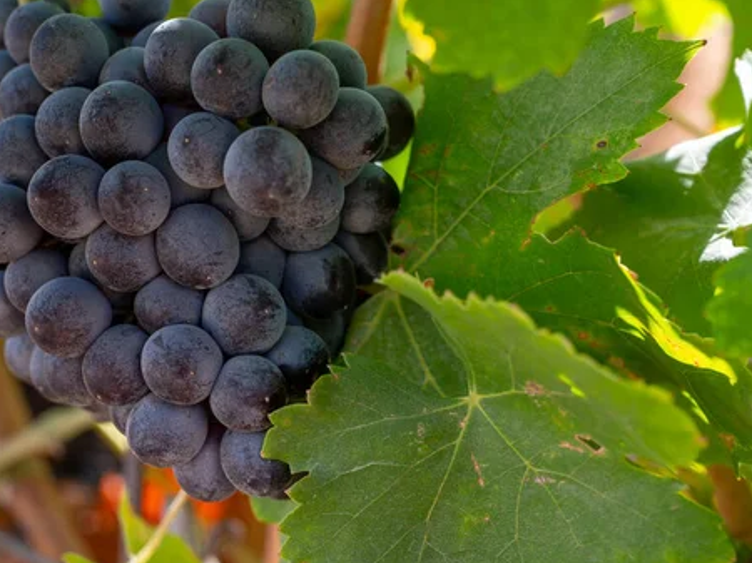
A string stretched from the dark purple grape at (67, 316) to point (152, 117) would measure 0.04 m.
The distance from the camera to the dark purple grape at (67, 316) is 0.25 m.
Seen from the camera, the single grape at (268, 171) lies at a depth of 0.24 m.
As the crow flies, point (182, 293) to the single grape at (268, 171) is 0.03 m.
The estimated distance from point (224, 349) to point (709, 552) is 0.09 m.
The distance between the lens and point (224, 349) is 0.26 m.
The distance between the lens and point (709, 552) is 0.25 m.
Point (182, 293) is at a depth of 0.26 m.
